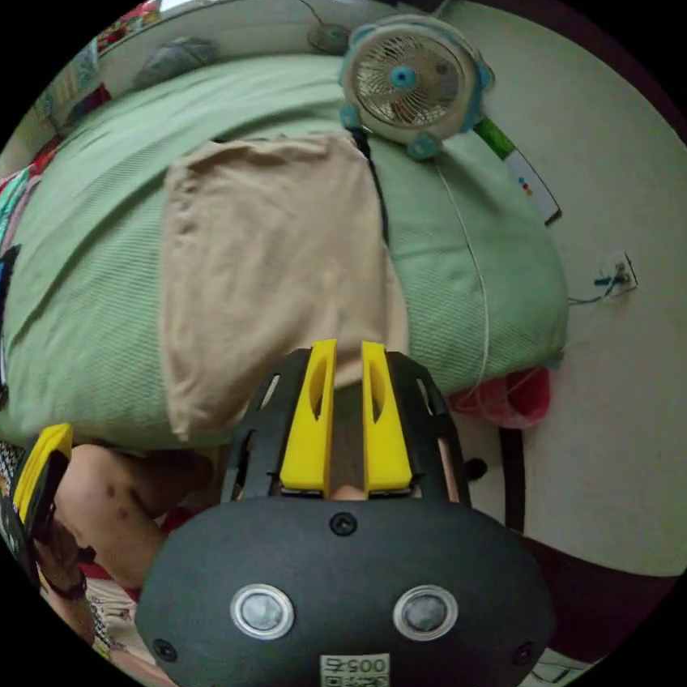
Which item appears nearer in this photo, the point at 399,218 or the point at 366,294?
the point at 366,294

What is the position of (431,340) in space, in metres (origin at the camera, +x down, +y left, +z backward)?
(-0.004, -0.116, -0.285)

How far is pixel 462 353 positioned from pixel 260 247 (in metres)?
0.297

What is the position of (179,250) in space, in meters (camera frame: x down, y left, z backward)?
(-0.102, 0.179, -0.199)

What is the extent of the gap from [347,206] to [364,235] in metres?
0.043

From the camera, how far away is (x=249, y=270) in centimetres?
22.1

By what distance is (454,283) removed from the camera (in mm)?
309

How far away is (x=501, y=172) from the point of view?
1.429ft

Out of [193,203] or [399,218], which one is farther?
[399,218]

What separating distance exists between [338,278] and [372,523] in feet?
0.776

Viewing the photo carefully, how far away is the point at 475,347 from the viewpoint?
30.5cm

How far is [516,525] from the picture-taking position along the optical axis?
718 mm

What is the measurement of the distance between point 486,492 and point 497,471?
12.1cm

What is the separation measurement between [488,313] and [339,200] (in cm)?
27.6

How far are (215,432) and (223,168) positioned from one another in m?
0.320

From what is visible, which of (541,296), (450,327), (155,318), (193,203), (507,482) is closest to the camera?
(155,318)

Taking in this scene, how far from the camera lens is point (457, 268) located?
0.315 m

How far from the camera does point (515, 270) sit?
34.4cm

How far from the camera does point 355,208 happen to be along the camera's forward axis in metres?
0.252

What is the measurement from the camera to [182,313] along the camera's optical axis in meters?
0.191

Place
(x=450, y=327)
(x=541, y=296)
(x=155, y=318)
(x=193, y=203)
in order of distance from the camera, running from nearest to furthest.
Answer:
(x=155, y=318) → (x=193, y=203) → (x=450, y=327) → (x=541, y=296)

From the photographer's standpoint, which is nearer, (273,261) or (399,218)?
(273,261)

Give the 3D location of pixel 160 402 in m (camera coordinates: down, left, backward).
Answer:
(0.057, 0.187, -0.182)
